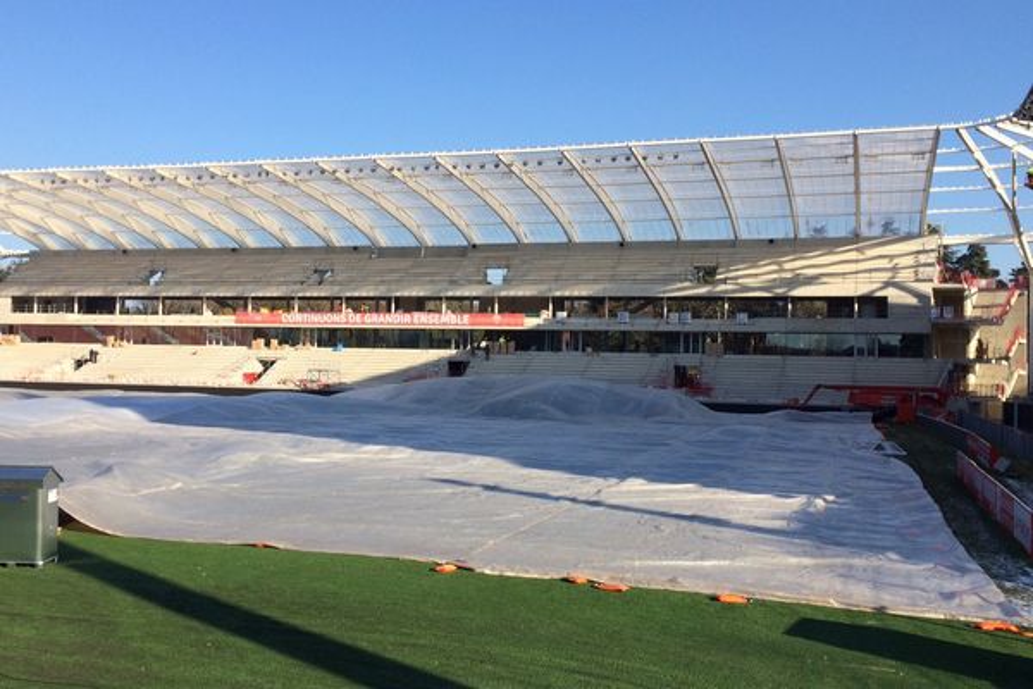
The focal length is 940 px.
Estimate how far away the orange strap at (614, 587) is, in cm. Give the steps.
Edge pixels: (592, 585), (630, 589)
True size ≈ 33.9 cm
Size in the image = √((630 - 592)² + (589 - 585)²) = 38 px
Depth = focal length · true size / size in the image = 940 · 33.9 / 38 = 838.6 cm
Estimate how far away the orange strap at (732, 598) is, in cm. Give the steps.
Edge pixels: (714, 598), (749, 599)
True size ≈ 30.6 cm
Size in the image = √((749 - 714)² + (599 - 598)²) = 35 px
Depth = focal length · true size / size in the image = 940 · 30.6 / 35 = 821.8 cm
